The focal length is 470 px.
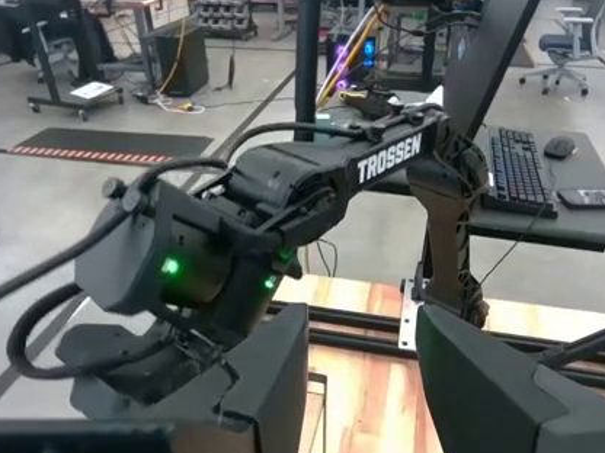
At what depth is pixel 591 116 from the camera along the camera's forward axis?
12.404 feet

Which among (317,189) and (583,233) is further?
(583,233)

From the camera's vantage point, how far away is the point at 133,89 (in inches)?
161.39

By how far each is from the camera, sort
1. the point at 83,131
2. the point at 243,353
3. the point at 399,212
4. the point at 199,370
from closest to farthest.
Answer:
1. the point at 243,353
2. the point at 199,370
3. the point at 399,212
4. the point at 83,131

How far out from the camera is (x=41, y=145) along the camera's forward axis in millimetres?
3292

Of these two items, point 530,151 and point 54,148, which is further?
point 54,148

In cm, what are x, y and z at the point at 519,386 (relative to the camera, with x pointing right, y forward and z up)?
(3.1, 6.5, -2.3)

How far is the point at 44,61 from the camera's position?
3.627m

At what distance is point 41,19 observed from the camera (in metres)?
3.639

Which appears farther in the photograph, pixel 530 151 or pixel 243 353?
pixel 530 151

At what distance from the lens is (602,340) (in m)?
0.631

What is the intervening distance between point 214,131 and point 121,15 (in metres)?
1.496

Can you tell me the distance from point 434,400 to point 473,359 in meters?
0.021

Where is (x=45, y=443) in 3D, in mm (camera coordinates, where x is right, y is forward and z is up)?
(-19, 35, -16)

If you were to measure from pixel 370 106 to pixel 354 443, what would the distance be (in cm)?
89.2

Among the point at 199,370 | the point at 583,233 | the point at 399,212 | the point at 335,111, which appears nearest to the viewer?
the point at 199,370

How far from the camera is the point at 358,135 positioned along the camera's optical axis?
397 millimetres

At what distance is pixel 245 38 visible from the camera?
5.423 meters

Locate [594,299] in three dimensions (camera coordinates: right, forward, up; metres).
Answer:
(1.262, 1.965, -0.317)

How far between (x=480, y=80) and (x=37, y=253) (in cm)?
217.3

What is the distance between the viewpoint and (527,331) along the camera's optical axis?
2.588 ft

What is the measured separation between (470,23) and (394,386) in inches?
32.16

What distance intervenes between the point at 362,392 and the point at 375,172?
449 millimetres
